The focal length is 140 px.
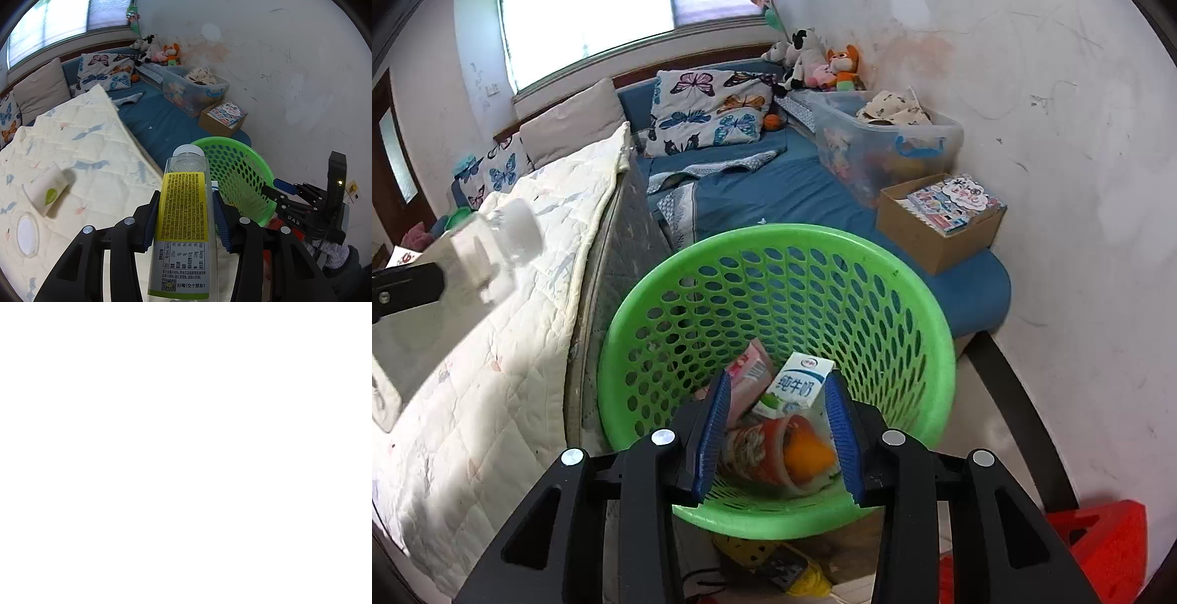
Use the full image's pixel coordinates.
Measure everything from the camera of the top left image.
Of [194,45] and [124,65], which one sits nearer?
[194,45]

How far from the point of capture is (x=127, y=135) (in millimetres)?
303

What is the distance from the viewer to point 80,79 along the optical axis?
3.041 ft

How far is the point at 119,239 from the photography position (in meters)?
0.059

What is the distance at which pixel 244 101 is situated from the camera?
85.0 cm

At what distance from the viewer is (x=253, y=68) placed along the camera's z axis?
26.85 inches

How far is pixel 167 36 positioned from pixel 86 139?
1.392 m

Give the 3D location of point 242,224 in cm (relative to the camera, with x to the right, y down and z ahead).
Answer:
(3.4, 3.9, 7.4)

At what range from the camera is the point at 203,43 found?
83.8 centimetres

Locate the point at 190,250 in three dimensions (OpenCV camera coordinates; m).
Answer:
(0.003, 0.054, 0.071)

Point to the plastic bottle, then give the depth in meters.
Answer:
[183,218], 0.087 meters

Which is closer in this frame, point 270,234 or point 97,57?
point 270,234

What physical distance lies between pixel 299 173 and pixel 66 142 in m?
1.131

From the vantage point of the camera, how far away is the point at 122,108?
0.885m

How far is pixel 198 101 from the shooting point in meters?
0.831

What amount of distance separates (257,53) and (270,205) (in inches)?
32.93

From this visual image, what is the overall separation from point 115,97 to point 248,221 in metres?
1.209

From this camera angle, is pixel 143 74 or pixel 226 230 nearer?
pixel 226 230
